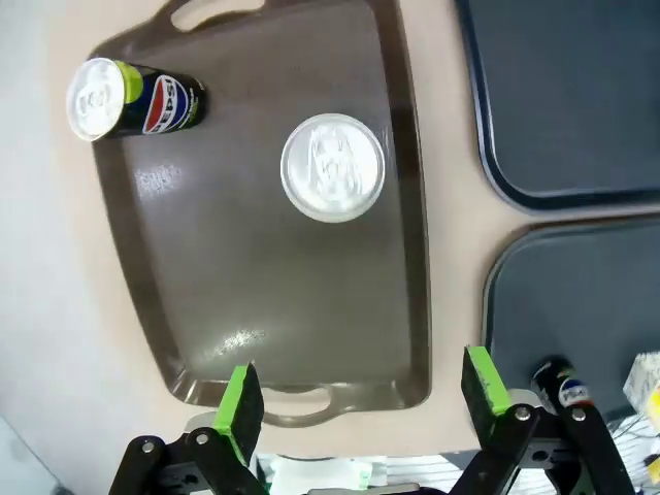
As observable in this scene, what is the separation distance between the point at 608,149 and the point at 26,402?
101.4 cm

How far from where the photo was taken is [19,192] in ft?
1.18

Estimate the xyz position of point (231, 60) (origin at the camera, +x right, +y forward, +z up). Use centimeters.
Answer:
(-8.1, 27.4, 15.9)

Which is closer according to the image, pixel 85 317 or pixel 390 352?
pixel 390 352

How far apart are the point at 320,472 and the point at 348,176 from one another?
1.814 feet

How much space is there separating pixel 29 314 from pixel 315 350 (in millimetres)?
449

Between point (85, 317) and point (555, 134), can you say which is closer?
point (555, 134)

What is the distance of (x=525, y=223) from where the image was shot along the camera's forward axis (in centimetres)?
29.0

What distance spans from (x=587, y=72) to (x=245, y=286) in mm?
363

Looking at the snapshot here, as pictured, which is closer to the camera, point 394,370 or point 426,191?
point 426,191

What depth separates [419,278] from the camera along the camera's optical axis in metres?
0.32

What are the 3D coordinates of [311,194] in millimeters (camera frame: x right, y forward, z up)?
(-9, 186, 29)

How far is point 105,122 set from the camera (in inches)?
7.26

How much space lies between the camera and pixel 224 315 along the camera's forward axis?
36.0 cm

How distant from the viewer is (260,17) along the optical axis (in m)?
0.26

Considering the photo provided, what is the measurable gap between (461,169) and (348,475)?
542 millimetres

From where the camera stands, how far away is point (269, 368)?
0.38 metres

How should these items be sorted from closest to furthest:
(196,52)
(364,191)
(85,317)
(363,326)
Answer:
(364,191) → (196,52) → (363,326) → (85,317)

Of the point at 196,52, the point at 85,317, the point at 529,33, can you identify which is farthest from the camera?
the point at 85,317

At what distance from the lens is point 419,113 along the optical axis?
10.77 inches

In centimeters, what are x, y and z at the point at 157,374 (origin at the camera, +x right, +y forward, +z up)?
(-21.4, 41.4, -15.2)

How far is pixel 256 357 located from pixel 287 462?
1.071 feet

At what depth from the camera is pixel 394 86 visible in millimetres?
266
